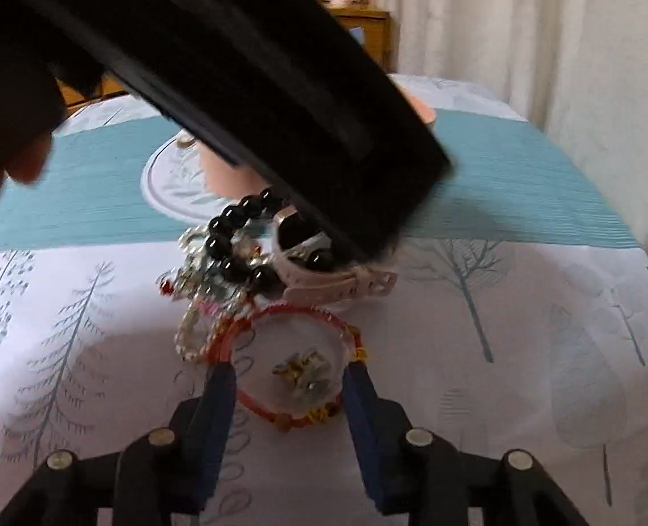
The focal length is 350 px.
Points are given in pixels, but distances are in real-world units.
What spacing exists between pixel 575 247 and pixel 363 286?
176 mm

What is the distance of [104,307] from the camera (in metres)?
0.17

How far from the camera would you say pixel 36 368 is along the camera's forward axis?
0.441 feet

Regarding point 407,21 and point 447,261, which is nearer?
point 447,261

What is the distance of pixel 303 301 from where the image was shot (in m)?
0.16

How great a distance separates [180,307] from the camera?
0.550 ft

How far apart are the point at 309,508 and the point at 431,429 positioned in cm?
5.8

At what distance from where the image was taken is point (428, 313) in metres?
0.17

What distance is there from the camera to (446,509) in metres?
0.05

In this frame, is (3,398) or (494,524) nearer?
(494,524)

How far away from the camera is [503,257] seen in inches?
7.80

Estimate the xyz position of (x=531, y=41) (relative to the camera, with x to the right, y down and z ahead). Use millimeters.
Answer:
(280, -290, 331)

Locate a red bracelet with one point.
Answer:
[288,418]

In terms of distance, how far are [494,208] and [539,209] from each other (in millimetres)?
46

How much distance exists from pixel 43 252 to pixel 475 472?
281mm

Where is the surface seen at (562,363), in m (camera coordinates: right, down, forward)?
(0.126, 0.050, 0.146)

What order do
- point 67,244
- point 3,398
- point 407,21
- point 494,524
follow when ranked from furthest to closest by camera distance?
point 407,21 > point 67,244 > point 3,398 > point 494,524

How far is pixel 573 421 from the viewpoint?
0.12 metres
